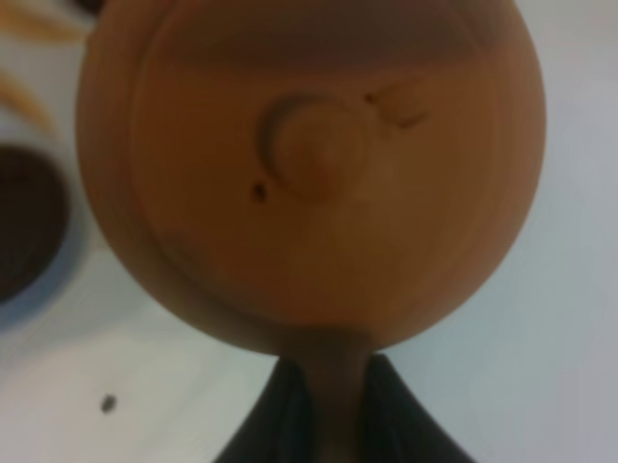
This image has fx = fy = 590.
The point at (216,440) is more remote from the camera than the point at (385,436) by 24 cm.
The range from the camera to the point at (416,388) is 36 cm.
From the lens, the point at (264,445) is about 8 cm away.
